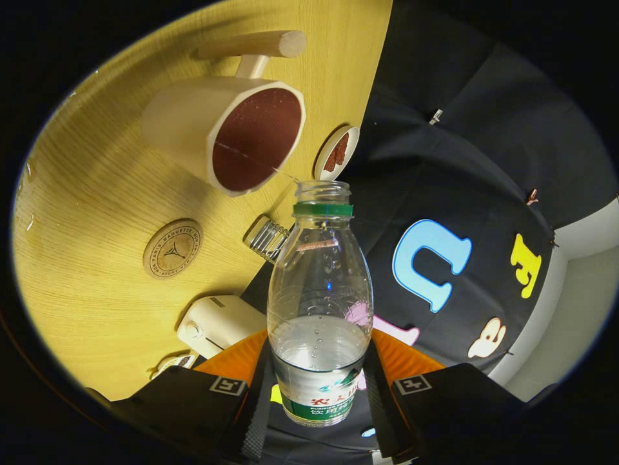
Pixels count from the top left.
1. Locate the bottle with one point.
(319, 310)
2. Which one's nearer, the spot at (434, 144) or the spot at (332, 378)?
The spot at (332, 378)
